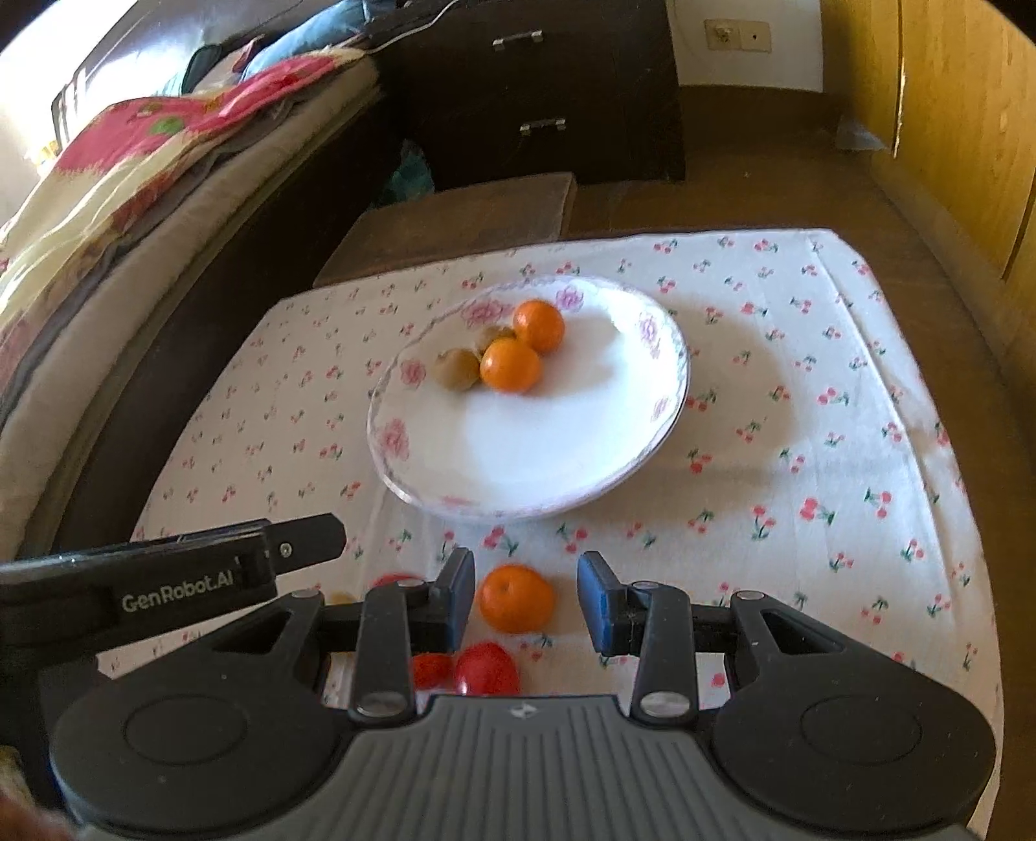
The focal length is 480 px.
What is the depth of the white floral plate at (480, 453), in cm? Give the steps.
Physical size ~ 18.2 cm
Opposite edges: (370, 447), (686, 350)
Size in pixels = sqrt((686 - 370)**2 + (447 - 350)**2) = 331 px
Depth = focal length * physical size / size in pixels = 480 * 18.2 / 331 = 26.4 cm
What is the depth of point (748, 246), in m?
0.325
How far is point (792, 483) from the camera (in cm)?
21.8
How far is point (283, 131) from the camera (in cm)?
51.7
